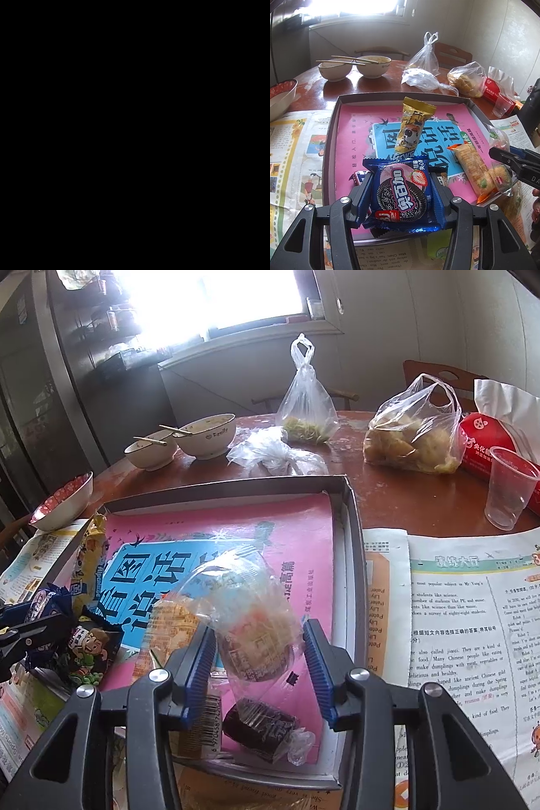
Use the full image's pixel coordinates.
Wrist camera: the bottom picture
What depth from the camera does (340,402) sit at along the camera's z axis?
3.285 feet

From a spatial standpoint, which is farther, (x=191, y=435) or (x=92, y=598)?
(x=191, y=435)

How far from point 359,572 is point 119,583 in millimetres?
210

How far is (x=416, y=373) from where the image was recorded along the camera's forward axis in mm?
723

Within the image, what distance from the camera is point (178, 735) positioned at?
0.248 ft

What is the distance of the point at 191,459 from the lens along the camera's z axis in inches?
17.62

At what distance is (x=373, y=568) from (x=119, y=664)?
20.5 centimetres

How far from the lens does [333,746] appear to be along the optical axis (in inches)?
3.48

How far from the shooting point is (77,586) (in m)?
0.160

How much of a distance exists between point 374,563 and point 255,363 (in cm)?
120.0

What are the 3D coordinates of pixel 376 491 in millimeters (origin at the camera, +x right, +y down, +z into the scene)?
(121, -57, 269)

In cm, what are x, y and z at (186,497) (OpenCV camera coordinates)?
(-9.1, -4.8, 27.0)

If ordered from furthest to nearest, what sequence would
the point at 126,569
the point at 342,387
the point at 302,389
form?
the point at 342,387 > the point at 302,389 > the point at 126,569

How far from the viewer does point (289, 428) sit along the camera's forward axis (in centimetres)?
40.3

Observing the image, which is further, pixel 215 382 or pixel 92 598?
pixel 215 382

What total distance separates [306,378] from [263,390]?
89.2cm

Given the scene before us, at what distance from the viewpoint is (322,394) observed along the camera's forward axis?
1.140 feet
